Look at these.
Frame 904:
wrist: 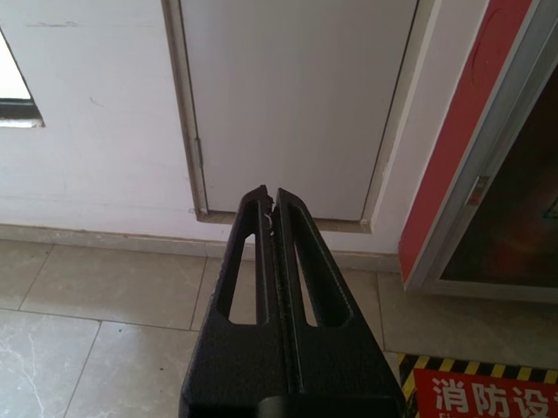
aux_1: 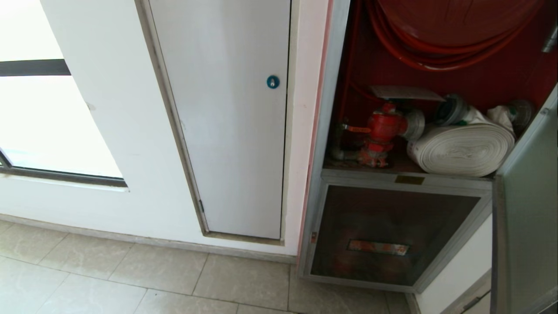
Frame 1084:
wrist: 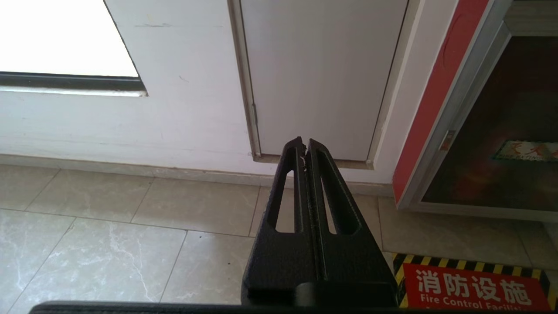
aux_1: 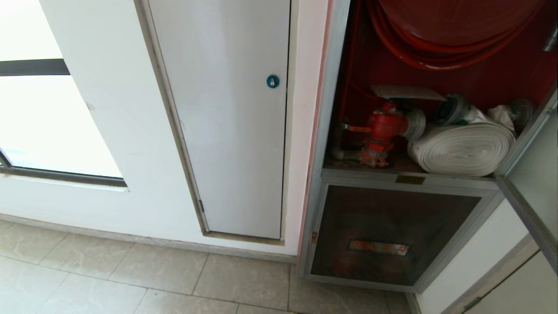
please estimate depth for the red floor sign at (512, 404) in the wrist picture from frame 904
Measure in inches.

I'd say 46.0 inches.

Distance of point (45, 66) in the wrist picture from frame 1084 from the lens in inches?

The depth is 47.9 inches.

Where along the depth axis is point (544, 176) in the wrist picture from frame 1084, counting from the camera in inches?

37.7 inches from the camera.

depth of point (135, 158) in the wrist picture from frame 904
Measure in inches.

About 46.5 inches.

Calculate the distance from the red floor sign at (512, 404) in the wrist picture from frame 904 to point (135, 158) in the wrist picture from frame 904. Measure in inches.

~49.4 inches

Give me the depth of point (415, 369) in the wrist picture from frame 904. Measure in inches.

Depth: 48.4 inches.

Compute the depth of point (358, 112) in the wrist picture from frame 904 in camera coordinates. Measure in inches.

42.5 inches from the camera.

